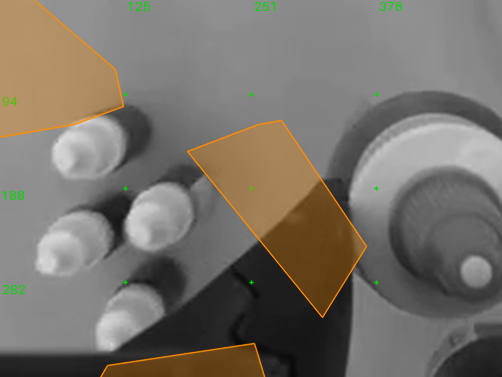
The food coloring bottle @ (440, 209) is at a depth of 8.9 cm.
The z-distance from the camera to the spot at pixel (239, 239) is 24.9 cm.
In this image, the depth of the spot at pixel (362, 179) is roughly 9.7 cm.
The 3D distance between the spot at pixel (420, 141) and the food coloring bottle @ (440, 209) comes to 1.1 cm.
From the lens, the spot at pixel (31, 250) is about 26.2 cm away.
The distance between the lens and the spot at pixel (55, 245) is 21.0 cm.
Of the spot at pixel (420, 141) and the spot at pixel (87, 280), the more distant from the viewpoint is the spot at pixel (87, 280).
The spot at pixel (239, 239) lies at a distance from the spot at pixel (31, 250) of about 7.3 cm.
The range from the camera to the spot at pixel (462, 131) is 9.4 cm.
